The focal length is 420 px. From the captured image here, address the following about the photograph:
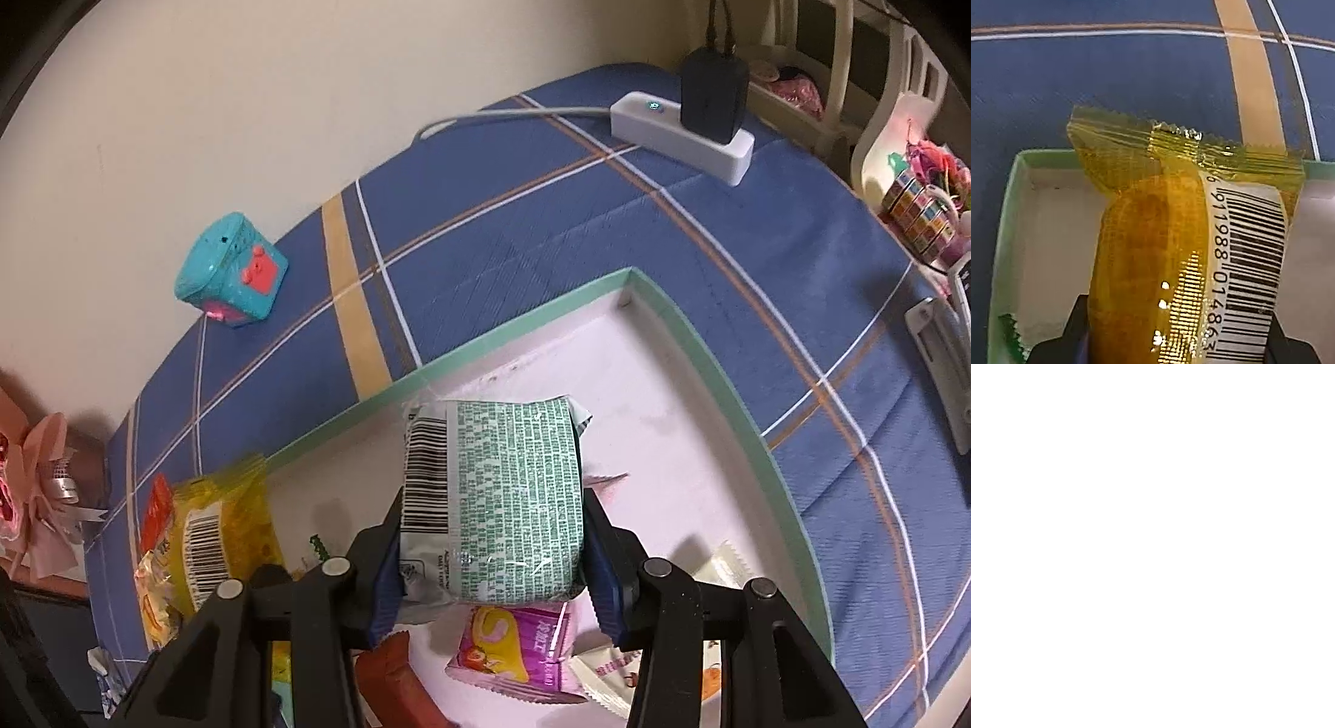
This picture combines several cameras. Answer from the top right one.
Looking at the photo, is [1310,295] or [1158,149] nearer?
[1158,149]

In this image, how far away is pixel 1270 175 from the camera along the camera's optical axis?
0.12 metres

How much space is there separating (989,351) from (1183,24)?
22.7 cm

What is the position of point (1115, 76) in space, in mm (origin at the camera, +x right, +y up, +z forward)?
(-22, 62, 237)

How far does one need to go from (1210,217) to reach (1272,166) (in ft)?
0.13

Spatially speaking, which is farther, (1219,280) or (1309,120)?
(1309,120)

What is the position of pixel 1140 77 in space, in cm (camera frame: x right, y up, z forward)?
(-0.8, 6.1, 23.9)

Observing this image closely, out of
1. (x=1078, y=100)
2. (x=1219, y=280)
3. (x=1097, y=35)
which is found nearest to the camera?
(x=1219, y=280)

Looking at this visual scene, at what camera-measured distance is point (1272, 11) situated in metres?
0.28

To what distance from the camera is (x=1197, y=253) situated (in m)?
0.09

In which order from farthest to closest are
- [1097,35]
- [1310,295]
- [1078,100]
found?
[1097,35] → [1078,100] → [1310,295]

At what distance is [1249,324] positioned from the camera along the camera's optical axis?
0.302ft

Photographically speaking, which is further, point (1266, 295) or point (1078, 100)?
point (1078, 100)

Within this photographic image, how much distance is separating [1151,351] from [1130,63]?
0.623 ft

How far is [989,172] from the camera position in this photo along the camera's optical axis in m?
0.20

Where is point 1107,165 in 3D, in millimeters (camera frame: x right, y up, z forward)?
(-13, 5, 122)

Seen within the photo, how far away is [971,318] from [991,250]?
1.34 inches

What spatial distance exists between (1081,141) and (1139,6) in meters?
0.18

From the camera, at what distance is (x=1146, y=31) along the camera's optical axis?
10.17 inches

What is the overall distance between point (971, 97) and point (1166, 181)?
169 mm

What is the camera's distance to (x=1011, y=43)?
24.4 cm

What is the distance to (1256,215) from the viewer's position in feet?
0.33

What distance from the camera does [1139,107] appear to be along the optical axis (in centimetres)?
22.8
